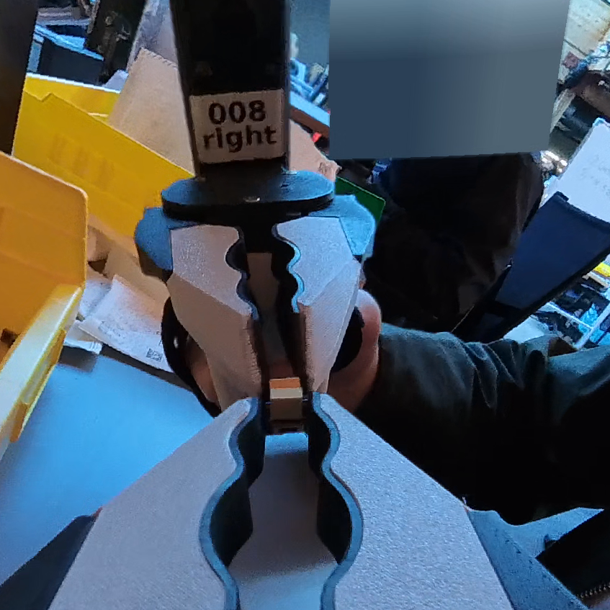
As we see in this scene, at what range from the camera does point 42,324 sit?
0.308 m

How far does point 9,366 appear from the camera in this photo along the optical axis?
261 mm

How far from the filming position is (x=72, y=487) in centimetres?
27.8

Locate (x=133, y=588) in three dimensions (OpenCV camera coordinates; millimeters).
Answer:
(-24, 40, 74)

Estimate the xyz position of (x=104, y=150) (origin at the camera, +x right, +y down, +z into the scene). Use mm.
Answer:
(-175, -125, 552)

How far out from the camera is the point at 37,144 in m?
0.560

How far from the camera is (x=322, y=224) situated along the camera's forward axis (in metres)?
0.234

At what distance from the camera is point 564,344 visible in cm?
58.5

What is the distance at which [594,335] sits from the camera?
4216 millimetres

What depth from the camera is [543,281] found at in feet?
4.331

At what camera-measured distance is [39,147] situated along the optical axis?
1.843ft

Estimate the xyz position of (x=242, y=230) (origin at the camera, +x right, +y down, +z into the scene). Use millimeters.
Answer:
(-26, -26, 250)
